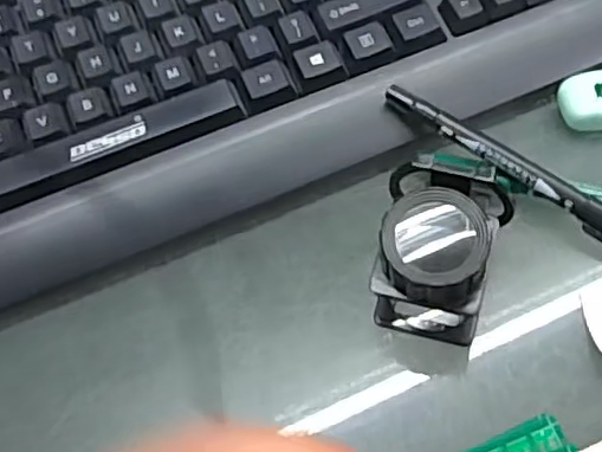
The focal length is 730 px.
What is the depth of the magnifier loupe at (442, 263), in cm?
27.6
